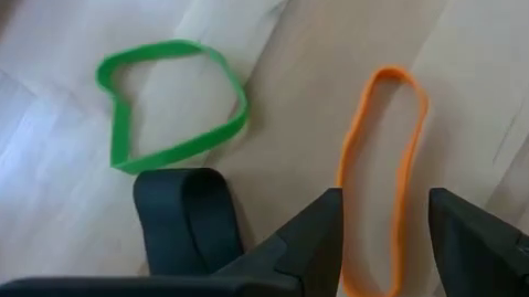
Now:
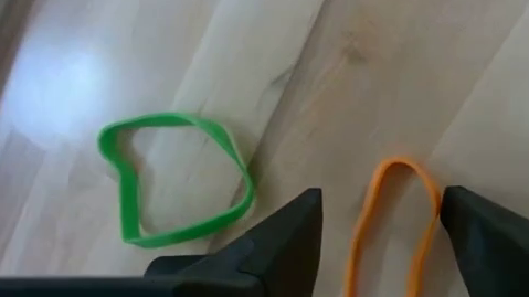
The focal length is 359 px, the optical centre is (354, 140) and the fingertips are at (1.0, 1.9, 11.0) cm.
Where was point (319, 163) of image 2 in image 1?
[312, 79]
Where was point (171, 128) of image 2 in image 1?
[170, 60]
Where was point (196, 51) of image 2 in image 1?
out of view
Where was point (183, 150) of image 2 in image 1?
[181, 77]
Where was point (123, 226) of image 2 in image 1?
[112, 154]
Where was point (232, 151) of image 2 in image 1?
[229, 74]
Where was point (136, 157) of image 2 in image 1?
[132, 88]
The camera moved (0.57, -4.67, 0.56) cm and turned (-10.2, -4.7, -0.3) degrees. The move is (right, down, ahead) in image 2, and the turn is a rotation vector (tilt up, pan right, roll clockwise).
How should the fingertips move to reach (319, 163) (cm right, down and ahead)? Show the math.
In image 1: (312, 79)
Lens distortion: small
With the camera's turn undone = (312, 79) rotated by (10.2, 4.7, 0.3) degrees = (341, 11)
Shift in y = 11 - 163 = -152 px
Pixels from centre = 11 - 140 = -129 px
Depth = (focal length · move down - pixels from centre · move ahead) / shift = (359 · (-4.67) - (-129) · 0.56) / (-152) = (-1676.53 - (-72.24)) / (-152) = -1604.29 / (-152) = 10.6 cm
Right of the camera = (x - centre x) · depth / focal length = (319 - 354) · 10.6 / 359 = -1.0 cm
Down from the camera = (y - centre y) · depth / focal length = (163 - 140) · 10.6 / 359 = 0.7 cm
From the fingertips = (right, down, depth) - fingertips = (-1.0, 0.7, 10.6) - (1.0, 1.9, 11.0) = (-2.0, -1.2, -0.4) cm
Would closing now pinch that exact spot? maybe
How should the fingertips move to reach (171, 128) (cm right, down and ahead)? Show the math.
In image 1: (170, 60)
Lens distortion: small
With the camera's turn undone = (170, 60) rotated by (10.2, 4.7, 0.3) degrees = (197, -7)
Shift in y = -7 - 128 = -135 px
Pixels from centre = -7 - 140 = -147 px
Depth = (focal length · move down - pixels from centre · move ahead) / shift = (359 · (-4.67) - (-147) · 0.56) / (-135) = (-1676.53 - (-82.32)) / (-135) = -1594.21 / (-135) = 11.8 cm
Right of the camera = (x - centre x) · depth / focal length = (171 - 354) · 11.8 / 359 = -6.0 cm
Down from the camera = (y - centre y) · depth / focal length = (128 - 140) · 11.8 / 359 = -0.4 cm
From the fingertips = (right, down, depth) - fingertips = (-6.0, -0.4, 11.8) - (1.0, 1.9, 11.0) = (-7.0, -2.3, 0.8) cm
Would closing now pinch that exact spot? no
